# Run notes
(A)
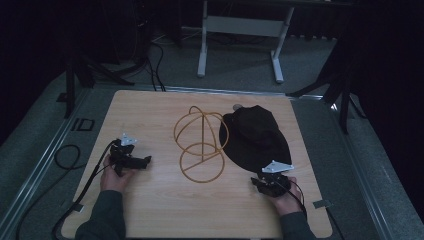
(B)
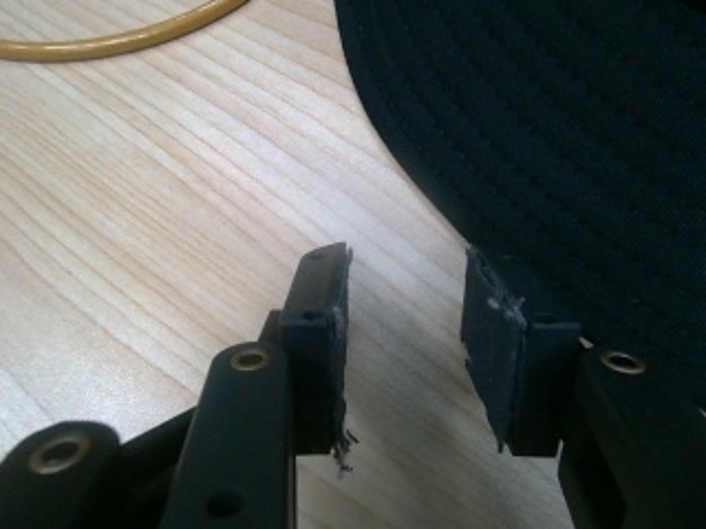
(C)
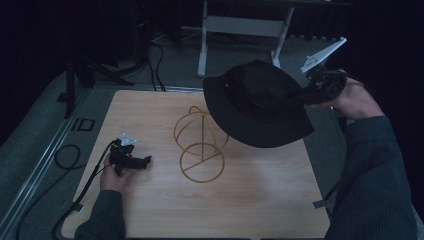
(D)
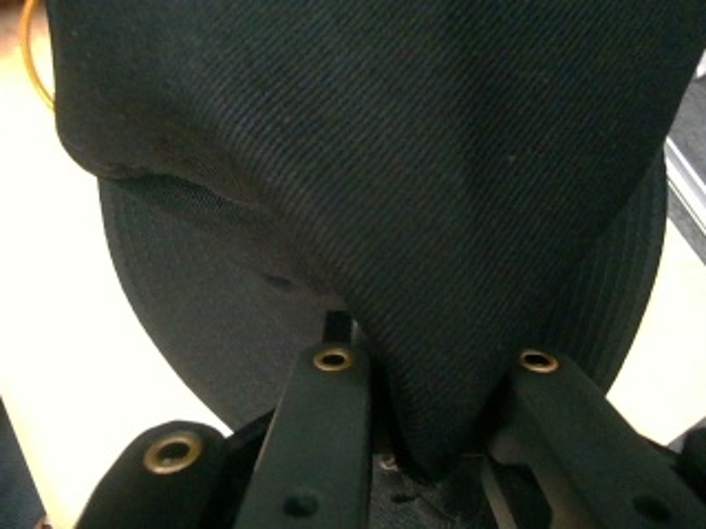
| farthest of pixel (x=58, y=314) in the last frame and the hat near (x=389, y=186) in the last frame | Pixel (x=58, y=314) in the last frame |
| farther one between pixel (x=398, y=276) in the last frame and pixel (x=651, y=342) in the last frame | Pixel (x=651, y=342) in the last frame |
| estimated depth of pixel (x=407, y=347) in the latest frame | 7.7 cm |
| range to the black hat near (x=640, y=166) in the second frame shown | 10.7 cm |
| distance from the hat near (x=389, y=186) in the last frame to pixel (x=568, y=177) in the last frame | 2.9 cm |
